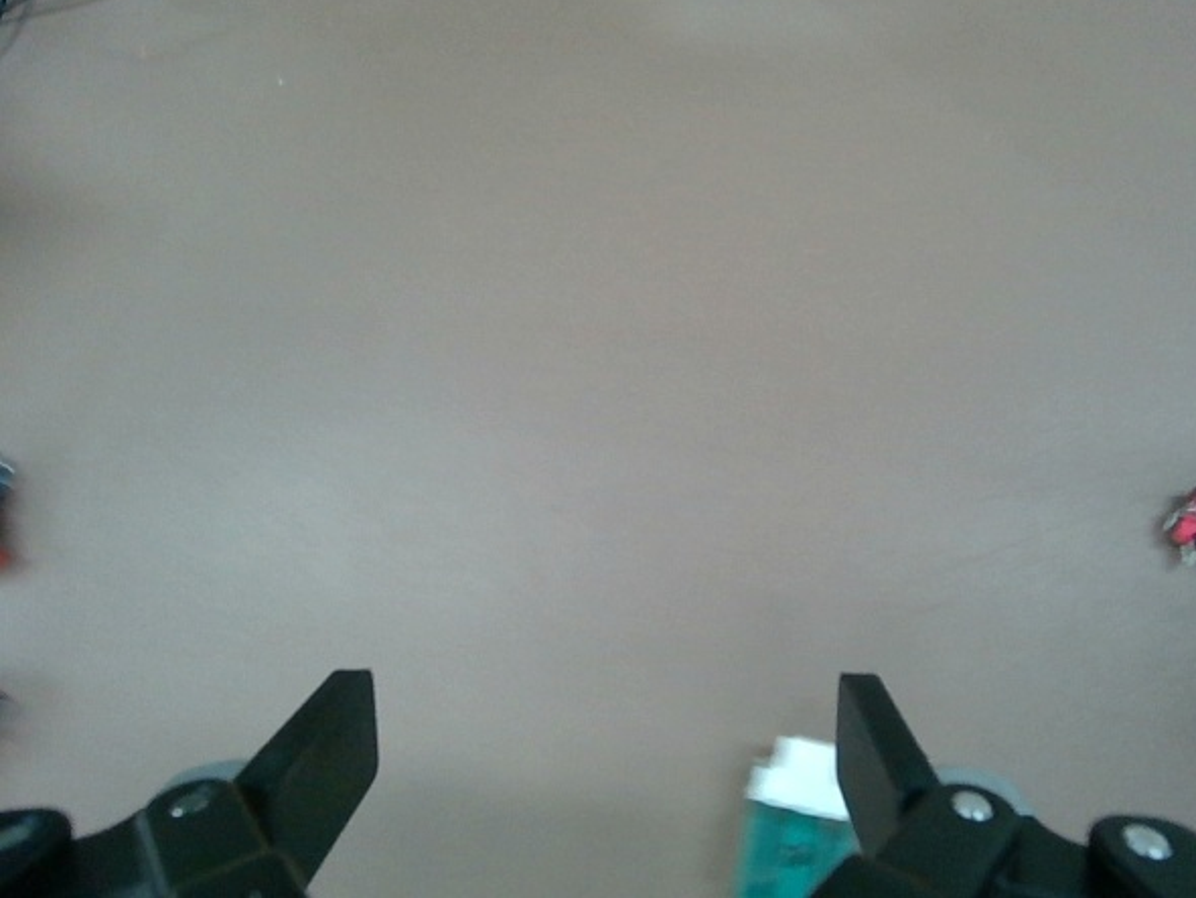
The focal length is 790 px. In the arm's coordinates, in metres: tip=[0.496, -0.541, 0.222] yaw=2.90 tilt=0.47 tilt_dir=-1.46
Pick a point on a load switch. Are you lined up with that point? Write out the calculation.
Load switch: pixel (801, 817)
Spot straight below the gripper: (722, 711)
Gap right in the picture: about 0.035 m
Gap up in the picture: about -0.042 m
Picture right, in the arm's axes = (cos(yaw), sin(yaw)) = (cos(2.90), sin(2.90)) = (-0.971, 0.239)
Picture up, in the arm's axes = (-sin(yaw), cos(yaw)) = (-0.239, -0.971)
Move = gap right * picture right + gap up * picture up = 0.035 * (-0.971, 0.239) + (-0.042) * (-0.239, -0.971) = (-0.024, 0.049) m
Target = tip + move = (0.496, -0.541) + (-0.024, 0.049) = (0.472, -0.492) m
Length of the move = sqrt((-0.024)^2 + 0.049^2) = 0.055 m
Lined up (within 0.02 m)? 0.055 >= 0.02, so no
